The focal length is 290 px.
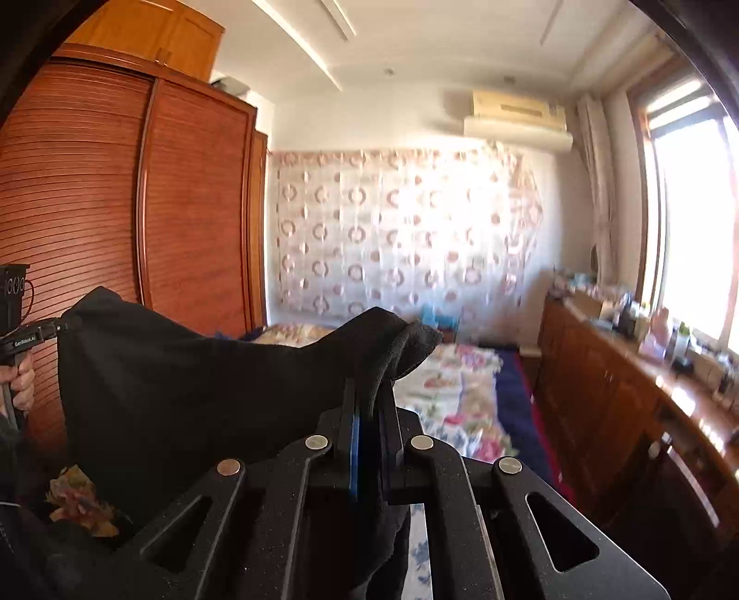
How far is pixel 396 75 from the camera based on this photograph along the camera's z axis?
1.629 metres

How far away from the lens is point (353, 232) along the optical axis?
2181mm

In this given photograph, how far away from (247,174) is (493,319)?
194.0 cm

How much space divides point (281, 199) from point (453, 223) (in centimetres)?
141.7

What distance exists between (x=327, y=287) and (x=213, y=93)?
172.2cm

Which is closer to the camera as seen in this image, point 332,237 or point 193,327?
point 193,327

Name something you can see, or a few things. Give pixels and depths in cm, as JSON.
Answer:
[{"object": "floral-quilted bed", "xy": [457, 393], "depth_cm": 112.2}]

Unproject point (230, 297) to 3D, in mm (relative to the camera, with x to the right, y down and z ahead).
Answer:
(-720, -92, 1378)

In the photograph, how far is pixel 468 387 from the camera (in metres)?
1.158

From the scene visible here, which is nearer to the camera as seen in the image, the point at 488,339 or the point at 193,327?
the point at 193,327

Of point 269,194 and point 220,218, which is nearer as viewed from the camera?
point 220,218

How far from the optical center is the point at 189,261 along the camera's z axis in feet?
3.462

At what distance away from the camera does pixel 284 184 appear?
2.191 meters

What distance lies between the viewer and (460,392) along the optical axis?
44.54 inches

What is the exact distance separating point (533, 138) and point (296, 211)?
6.408ft

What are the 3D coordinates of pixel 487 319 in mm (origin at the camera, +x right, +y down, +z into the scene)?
(911, 38, 2087)

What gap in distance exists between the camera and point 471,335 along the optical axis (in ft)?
7.049

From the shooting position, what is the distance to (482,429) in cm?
89.0
